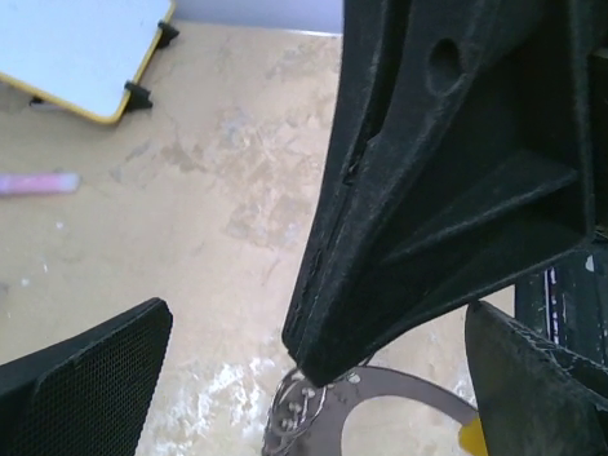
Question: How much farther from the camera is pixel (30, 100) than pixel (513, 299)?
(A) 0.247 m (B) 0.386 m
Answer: (A)

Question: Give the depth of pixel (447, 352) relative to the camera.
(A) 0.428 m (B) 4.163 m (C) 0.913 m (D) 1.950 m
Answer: (A)

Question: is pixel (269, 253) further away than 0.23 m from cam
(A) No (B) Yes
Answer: (B)

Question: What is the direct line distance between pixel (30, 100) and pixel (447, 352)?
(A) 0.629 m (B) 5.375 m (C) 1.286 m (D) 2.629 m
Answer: (A)

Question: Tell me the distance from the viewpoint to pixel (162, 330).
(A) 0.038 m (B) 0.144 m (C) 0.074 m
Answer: (B)

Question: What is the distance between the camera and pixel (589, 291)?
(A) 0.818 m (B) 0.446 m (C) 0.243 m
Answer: (B)

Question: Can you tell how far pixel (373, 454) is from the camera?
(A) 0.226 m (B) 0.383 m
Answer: (B)

